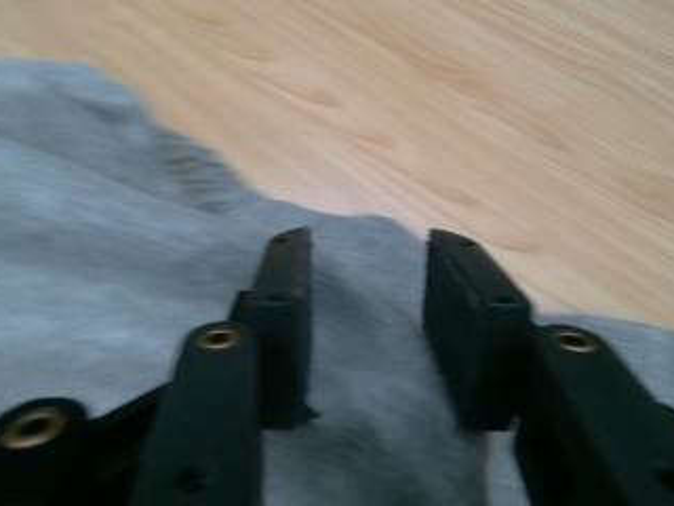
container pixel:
no container in view
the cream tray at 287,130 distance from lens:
cream tray not visible
